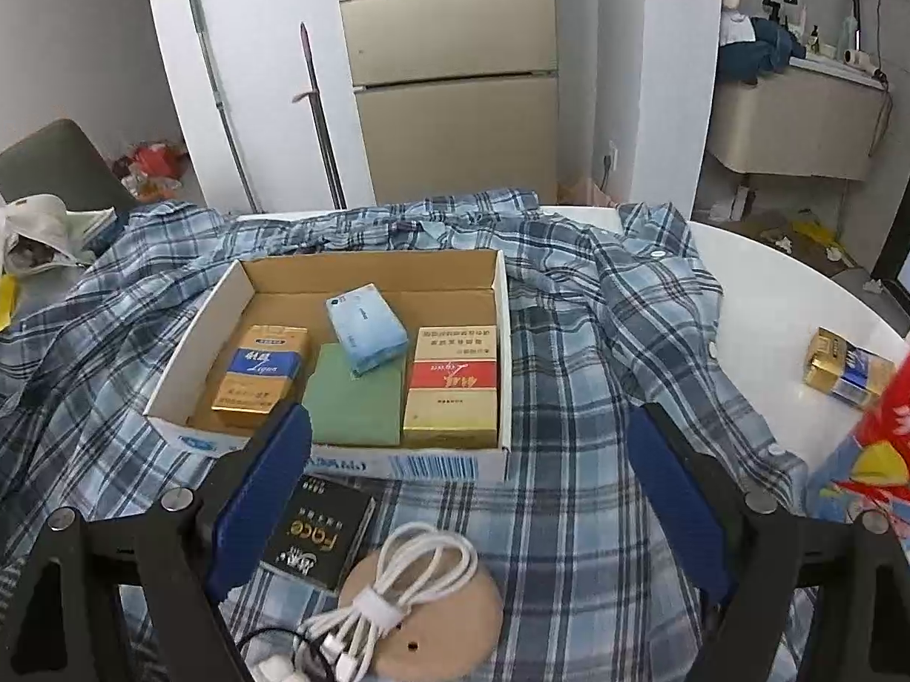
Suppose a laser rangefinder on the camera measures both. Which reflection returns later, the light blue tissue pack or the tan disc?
the light blue tissue pack

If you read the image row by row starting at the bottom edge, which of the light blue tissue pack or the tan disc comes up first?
the tan disc

